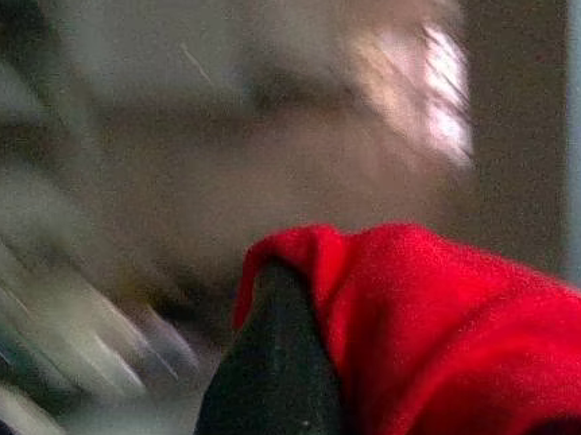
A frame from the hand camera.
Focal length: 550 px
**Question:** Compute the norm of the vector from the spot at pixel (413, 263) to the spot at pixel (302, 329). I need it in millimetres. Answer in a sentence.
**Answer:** Going straight from the spot at pixel (413, 263) to the spot at pixel (302, 329) covers 17 millimetres.

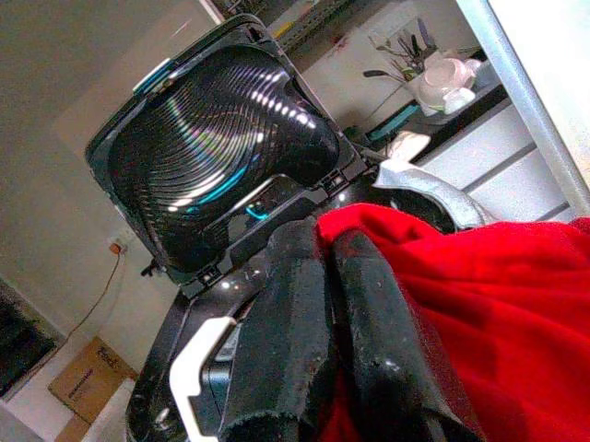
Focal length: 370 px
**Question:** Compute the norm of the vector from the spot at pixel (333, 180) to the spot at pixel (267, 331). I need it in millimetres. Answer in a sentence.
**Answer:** Going straight from the spot at pixel (333, 180) to the spot at pixel (267, 331) covers 719 millimetres.

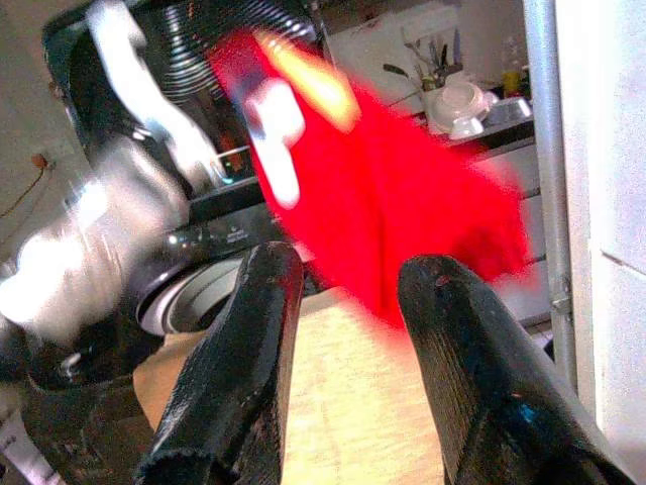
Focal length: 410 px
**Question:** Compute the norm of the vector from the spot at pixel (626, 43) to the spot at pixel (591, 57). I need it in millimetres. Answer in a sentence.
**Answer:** Going straight from the spot at pixel (626, 43) to the spot at pixel (591, 57) covers 26 millimetres.

